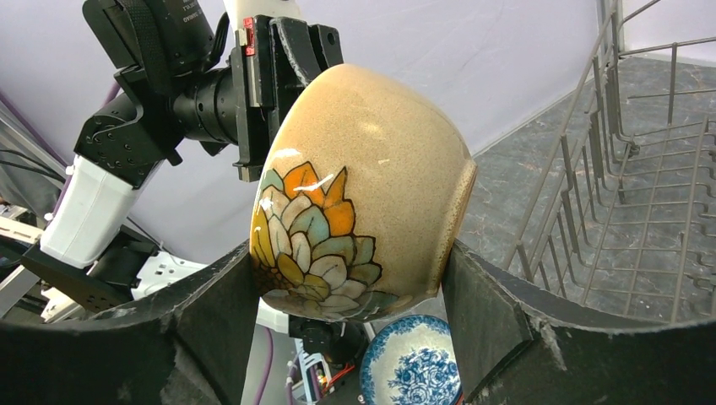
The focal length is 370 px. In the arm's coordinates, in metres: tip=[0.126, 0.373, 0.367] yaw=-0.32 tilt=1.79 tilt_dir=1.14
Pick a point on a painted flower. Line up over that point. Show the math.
Painted flower: at (314, 263)
Going straight down, the gripper lands at: (352, 244)
Gap right in the picture ≈ -0.002 m
Gap up in the picture ≈ -0.028 m
Picture right, in the arm's axes = (cos(yaw), sin(yaw)) = (cos(-0.32), sin(-0.32)) = (0.949, -0.315)
Picture up, in the arm's axes = (-sin(yaw), cos(yaw)) = (0.315, 0.949)
Move = gap right * picture right + gap up * picture up = -0.002 * (0.949, -0.315) + (-0.028) * (0.315, 0.949) = (-0.011, -0.026) m
Goal = tip + move = (0.126, 0.373) + (-0.011, -0.026) = (0.115, 0.347) m
Length of the move = sqrt((-0.011)^2 + (-0.026)^2) = 0.028 m
Lined up before moving (within 0.02 m)? 0.028 >= 0.02, so no
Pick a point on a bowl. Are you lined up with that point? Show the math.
Bowl: at (366, 181)
Going straight down, the gripper lands at: (352, 244)
Gap right in the picture ≈ 0.023 m
Gap up in the picture ≈ -0.015 m (measured parallel to the ground, though from here the point appears above the landing spot)
Picture right, in the arm's axes = (cos(yaw), sin(yaw)) = (cos(-0.32), sin(-0.32)) = (0.949, -0.315)
Picture up, in the arm's axes = (-sin(yaw), cos(yaw)) = (0.315, 0.949)
Move = gap right * picture right + gap up * picture up = 0.023 * (0.949, -0.315) + (-0.015) * (0.315, 0.949) = (0.017, -0.021) m
Goal = tip + move = (0.126, 0.373) + (0.017, -0.021) = (0.143, 0.352) m
Length of the move = sqrt(0.017^2 + (-0.021)^2) = 0.027 m
Lined up (within 0.02 m)? 0.027 >= 0.02, so no
